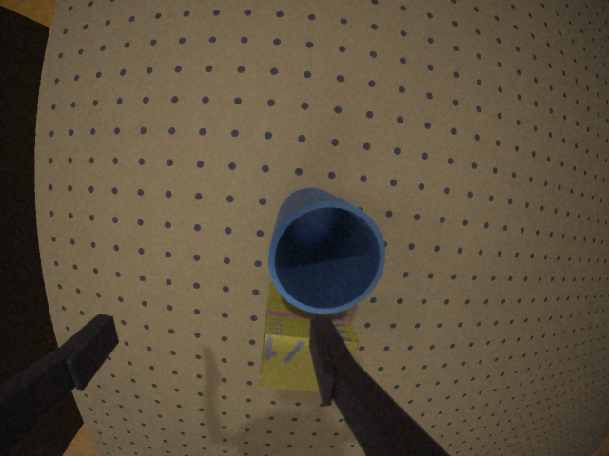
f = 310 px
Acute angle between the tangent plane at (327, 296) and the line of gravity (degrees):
2
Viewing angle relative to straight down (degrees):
14
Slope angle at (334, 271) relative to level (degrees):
88
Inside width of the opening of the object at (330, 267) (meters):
0.037
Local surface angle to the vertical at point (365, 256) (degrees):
2
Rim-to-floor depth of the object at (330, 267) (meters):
0.066
